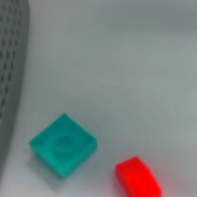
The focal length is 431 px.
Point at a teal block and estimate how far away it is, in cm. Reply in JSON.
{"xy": [64, 144], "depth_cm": 27.6}
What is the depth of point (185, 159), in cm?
27.2
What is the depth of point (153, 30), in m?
0.34
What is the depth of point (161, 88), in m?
0.31
